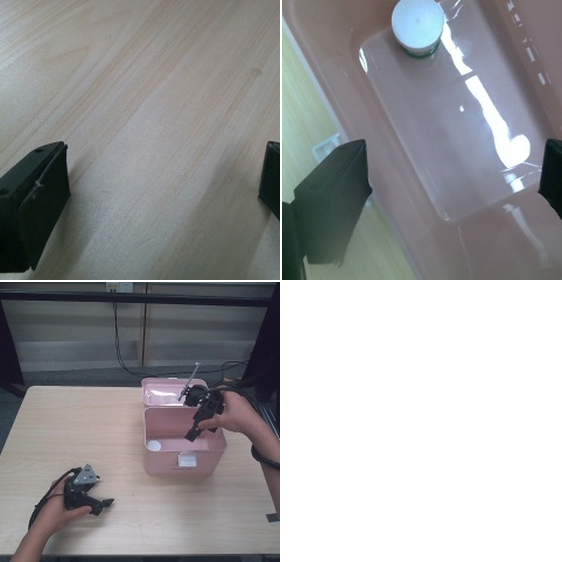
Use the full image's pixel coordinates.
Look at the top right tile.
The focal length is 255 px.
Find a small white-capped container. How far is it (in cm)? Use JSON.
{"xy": [419, 22], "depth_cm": 19.0}
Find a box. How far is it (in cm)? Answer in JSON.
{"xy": [465, 127], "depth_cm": 25.6}
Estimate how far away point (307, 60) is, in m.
0.129
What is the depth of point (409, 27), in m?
0.190
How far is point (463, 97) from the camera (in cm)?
25.3
